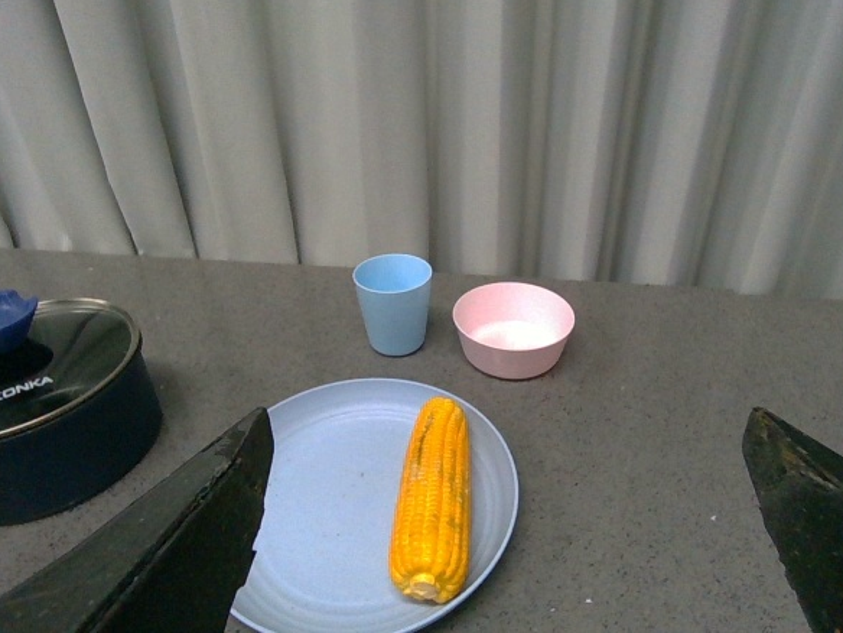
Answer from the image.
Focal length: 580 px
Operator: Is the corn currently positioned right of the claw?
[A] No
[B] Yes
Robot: A
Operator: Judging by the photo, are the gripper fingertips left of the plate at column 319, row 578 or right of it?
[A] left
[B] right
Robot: B
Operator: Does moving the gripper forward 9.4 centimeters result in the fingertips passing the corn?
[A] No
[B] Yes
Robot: A
